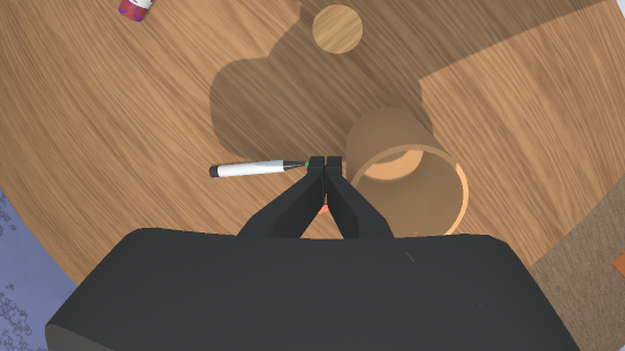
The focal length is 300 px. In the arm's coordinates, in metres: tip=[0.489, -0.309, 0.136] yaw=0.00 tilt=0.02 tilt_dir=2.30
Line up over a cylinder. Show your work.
Cylinder: at (337, 29)
Going straight down, the gripper lands at: (332, 136)
Error right in the picture ≈ 0.006 m
Error up in the picture ≈ 0.083 m
Picture right, in the arm's axes = (cos(yaw), sin(yaw)) = (cos(0.00), sin(0.00)) = (1.000, 0.000)
Picture up, in the arm's axes = (-sin(yaw), cos(yaw)) = (0.000, 1.000)
Move = error right * picture right + error up * picture up = 0.006 * (1.000, 0.000) + 0.083 * (0.000, 1.000) = (0.006, 0.083) m
Goal = tip + move = (0.489, -0.309) + (0.006, 0.083) = (0.495, -0.226) m
Distance to move = sqrt(0.006^2 + 0.083^2) = 0.083 m
Lined up before the move (within 0.02 m)? 0.083 >= 0.02, so no
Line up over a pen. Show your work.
Pen: at (254, 168)
Going straight down, the gripper lands at: (332, 136)
Error right in the picture ≈ -0.064 m
Error up in the picture ≈ -0.024 m
Picture right, in the arm's axes = (cos(yaw), sin(yaw)) = (cos(0.00), sin(0.00)) = (1.000, 0.000)
Picture up, in the arm's axes = (-sin(yaw), cos(yaw)) = (0.000, 1.000)
Move = error right * picture right + error up * picture up = -0.064 * (1.000, 0.000) + (-0.024) * (0.000, 1.000) = (-0.064, -0.024) m
Goal = tip + move = (0.489, -0.309) + (-0.064, -0.024) = (0.425, -0.333) m
Distance to move = sqrt((-0.064)^2 + (-0.024)^2) = 0.068 m
Lined up before the move (within 0.02 m)? 0.068 >= 0.02, so no
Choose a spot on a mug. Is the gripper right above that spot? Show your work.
Mug: at (405, 176)
Going straight down, the gripper lands at: (332, 136)
Error right in the picture ≈ 0.061 m
Error up in the picture ≈ -0.034 m
Picture right, in the arm's axes = (cos(yaw), sin(yaw)) = (cos(0.00), sin(0.00)) = (1.000, 0.000)
Picture up, in the arm's axes = (-sin(yaw), cos(yaw)) = (0.000, 1.000)
Move = error right * picture right + error up * picture up = 0.061 * (1.000, 0.000) + (-0.034) * (0.000, 1.000) = (0.061, -0.034) m
Goal = tip + move = (0.489, -0.309) + (0.061, -0.034) = (0.550, -0.343) m
Distance to move = sqrt(0.061^2 + (-0.034)^2) = 0.070 m
Lined up (within 0.02 m)? 0.070 >= 0.02, so no
